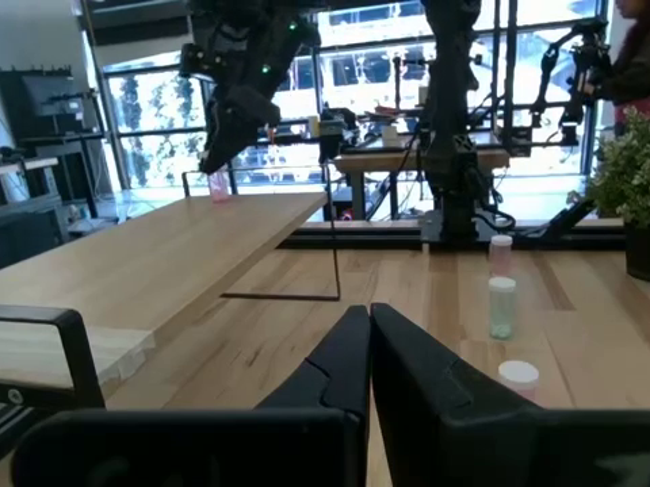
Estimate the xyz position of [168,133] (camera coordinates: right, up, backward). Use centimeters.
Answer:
(-150.8, 106.4, -423.2)

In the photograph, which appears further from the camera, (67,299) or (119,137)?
(119,137)

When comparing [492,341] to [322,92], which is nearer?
[492,341]

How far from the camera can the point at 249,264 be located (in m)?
0.34

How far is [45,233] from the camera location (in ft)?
10.96

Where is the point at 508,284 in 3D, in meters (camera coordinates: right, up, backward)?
(0.188, -0.042, -0.448)

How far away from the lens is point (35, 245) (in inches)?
128.11

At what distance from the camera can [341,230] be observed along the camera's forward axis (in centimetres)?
85.9

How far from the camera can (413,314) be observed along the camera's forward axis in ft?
1.75

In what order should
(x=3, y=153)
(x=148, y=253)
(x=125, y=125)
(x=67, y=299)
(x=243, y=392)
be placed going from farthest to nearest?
1. (x=125, y=125)
2. (x=3, y=153)
3. (x=243, y=392)
4. (x=148, y=253)
5. (x=67, y=299)

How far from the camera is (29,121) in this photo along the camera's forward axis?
3.73 metres

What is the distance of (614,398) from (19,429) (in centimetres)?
50.3

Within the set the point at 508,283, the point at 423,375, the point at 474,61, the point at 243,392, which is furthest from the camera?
the point at 474,61

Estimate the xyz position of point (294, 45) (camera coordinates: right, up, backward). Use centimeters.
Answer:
(-3.5, 23.0, -51.0)

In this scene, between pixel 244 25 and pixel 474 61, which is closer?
pixel 244 25

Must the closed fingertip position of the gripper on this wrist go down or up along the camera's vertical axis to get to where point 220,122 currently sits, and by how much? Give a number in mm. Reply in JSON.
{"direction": "up", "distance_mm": 155}

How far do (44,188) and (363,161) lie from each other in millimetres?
2943

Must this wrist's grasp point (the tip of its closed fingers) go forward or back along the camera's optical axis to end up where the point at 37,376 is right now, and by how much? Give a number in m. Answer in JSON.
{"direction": "forward", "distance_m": 0.080}

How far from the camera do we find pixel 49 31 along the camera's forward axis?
152.81 inches

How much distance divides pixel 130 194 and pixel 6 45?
61.19 inches

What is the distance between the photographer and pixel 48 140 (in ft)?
12.66

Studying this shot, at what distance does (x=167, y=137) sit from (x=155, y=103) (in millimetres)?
326

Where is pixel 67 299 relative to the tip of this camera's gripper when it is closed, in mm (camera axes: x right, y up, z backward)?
(-173, -15, -165)

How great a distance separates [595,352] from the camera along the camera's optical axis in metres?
0.42

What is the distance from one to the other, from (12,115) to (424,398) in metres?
4.55

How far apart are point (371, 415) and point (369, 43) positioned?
11.951 feet

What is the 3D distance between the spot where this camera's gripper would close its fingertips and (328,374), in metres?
0.04
